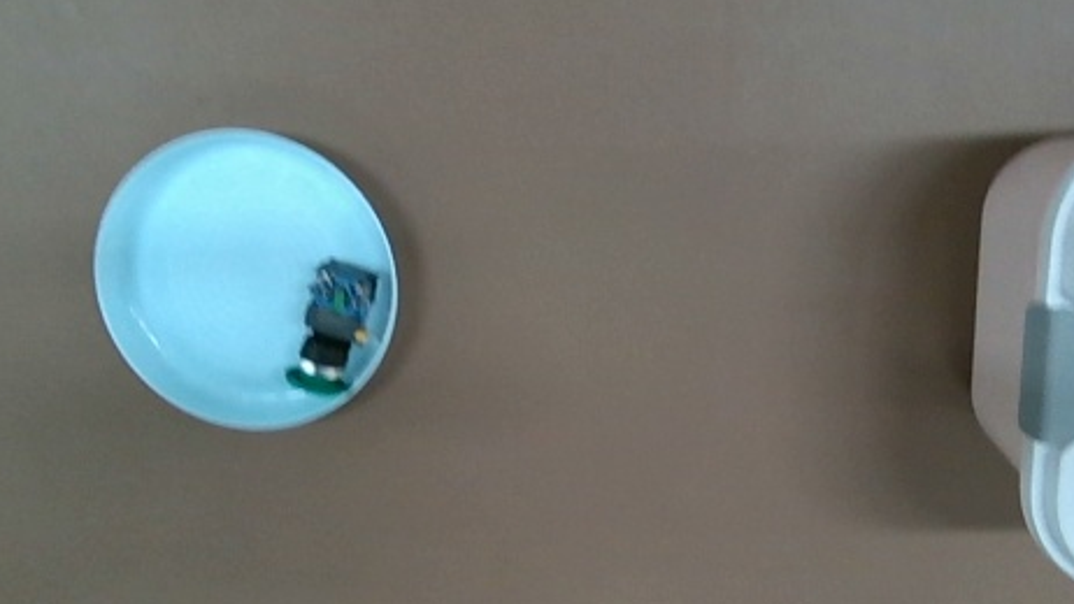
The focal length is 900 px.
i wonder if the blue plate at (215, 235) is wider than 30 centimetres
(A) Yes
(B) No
(B)
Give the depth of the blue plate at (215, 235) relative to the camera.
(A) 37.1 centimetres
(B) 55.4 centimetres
(B)
